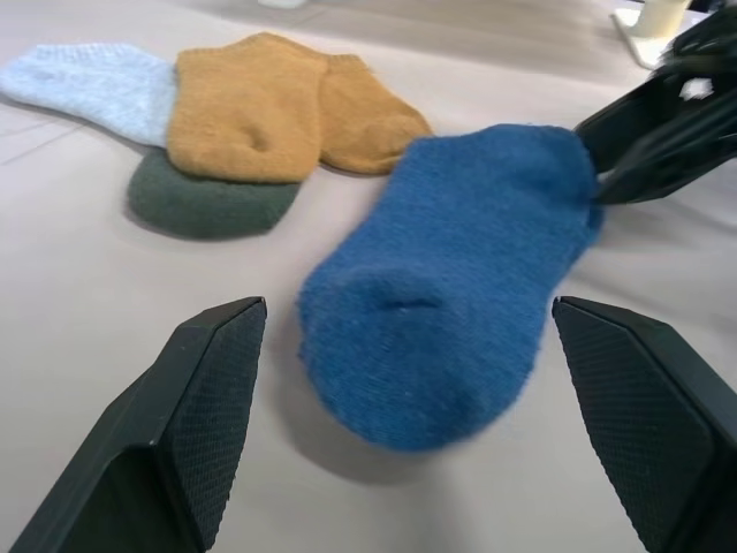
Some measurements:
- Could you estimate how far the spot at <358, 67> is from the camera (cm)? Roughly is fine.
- 29 cm
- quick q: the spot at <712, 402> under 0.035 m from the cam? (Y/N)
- N
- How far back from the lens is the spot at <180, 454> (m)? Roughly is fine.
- 0.06 m
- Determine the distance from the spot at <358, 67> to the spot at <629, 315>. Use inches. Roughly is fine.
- 10 in
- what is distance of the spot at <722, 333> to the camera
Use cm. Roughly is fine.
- 17 cm
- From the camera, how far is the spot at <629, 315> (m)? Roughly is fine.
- 0.08 m
